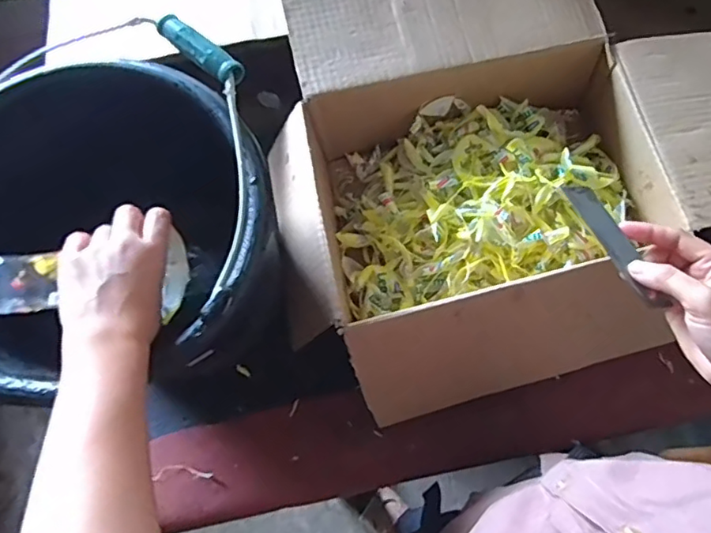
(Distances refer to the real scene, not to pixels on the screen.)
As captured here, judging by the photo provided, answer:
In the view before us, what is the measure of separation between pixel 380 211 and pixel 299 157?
102 millimetres

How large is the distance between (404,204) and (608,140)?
248 mm

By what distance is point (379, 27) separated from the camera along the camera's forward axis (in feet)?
1.917

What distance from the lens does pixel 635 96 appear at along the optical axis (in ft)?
1.764

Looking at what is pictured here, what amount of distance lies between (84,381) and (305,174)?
11.33 inches

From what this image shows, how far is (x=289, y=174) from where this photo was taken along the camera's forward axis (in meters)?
0.608

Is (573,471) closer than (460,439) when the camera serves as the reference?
Yes

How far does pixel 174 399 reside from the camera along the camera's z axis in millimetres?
626

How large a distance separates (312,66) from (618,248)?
37.0cm

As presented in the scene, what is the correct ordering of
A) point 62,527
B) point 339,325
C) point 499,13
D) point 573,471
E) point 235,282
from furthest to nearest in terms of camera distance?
point 499,13
point 339,325
point 235,282
point 573,471
point 62,527

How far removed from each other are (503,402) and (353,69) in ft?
1.278

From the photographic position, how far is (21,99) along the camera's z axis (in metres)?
0.518

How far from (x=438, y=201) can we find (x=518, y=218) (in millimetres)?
88

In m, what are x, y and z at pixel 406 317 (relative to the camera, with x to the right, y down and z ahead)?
(0.048, 0.044, 0.502)

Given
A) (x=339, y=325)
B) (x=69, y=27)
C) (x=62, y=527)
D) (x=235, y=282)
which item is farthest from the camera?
(x=69, y=27)

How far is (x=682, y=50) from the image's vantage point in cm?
55.0

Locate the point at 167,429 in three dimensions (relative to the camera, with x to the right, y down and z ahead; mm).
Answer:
(-189, 168, 638)

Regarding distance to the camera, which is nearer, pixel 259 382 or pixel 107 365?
pixel 107 365

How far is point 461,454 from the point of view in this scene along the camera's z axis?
59.7 centimetres

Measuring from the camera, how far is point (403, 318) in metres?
0.502

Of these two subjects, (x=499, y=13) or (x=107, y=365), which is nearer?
(x=107, y=365)

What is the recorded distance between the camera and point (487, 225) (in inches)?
22.14

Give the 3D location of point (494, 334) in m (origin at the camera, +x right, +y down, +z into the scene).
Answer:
(0.131, 0.063, 0.511)
